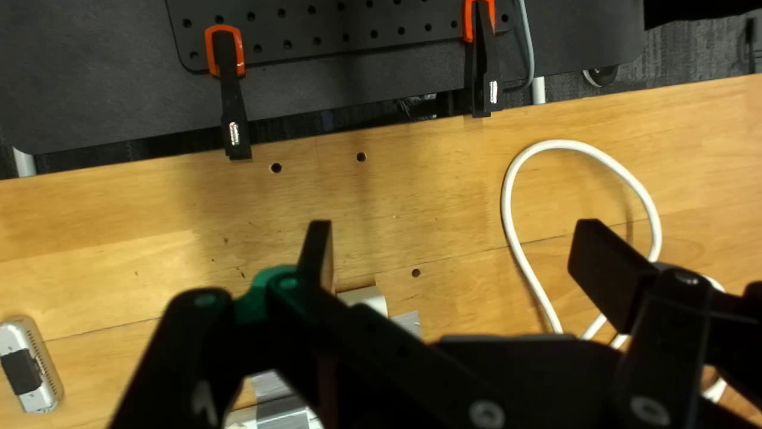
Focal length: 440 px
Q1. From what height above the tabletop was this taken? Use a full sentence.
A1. The lens's height over the tabletop is 42.0 cm.

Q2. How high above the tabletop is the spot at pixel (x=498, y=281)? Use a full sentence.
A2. The spot at pixel (x=498, y=281) is 0.0 cm above the tabletop.

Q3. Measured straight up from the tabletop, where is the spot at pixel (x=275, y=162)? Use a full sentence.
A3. Measured up from the tabletop, the spot at pixel (x=275, y=162) is at 0.0 cm.

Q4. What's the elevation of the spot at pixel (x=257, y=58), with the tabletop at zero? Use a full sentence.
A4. The spot at pixel (x=257, y=58) is 1.6 cm above the tabletop.

